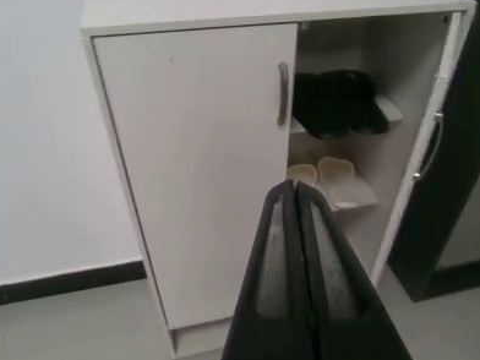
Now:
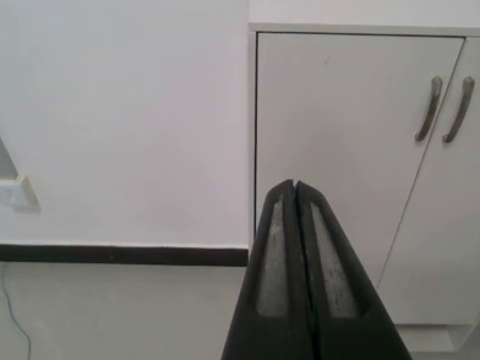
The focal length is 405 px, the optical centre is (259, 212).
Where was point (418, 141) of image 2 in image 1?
[280, 125]
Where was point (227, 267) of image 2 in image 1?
[130, 282]
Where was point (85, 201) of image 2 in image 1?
out of view
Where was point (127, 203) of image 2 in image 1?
[8, 236]
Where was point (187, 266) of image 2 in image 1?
[93, 288]
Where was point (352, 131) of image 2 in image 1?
[213, 125]
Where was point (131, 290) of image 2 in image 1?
[33, 327]
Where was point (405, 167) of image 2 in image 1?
[274, 151]
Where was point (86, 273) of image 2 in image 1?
out of view
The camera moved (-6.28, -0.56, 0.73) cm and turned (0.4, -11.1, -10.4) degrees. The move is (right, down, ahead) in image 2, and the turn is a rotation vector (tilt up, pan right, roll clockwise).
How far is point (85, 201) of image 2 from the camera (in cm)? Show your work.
Same point in image 1: out of view, so can't triangulate
Depth by eye ≈ 107.0 cm
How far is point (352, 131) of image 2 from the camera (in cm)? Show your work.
Same point in image 1: (213, 125)
Lens distortion: small
Without the rotation = (213, 125) rotated by (-0.4, 11.1, 10.4) degrees = (308, 128)
Shift in x = 308 − 352 = -44 px
Pixels from centre = 308 − 259 = 49 px
Depth = (focal length × move right − pixels from centre × move ahead) ÷ shift = (405 × (-6.28) − 49 × 0.73) ÷ (-44) = (-2543.4 − 35.77) ÷ (-44) = -2579.17 ÷ (-44) = 58.6 cm
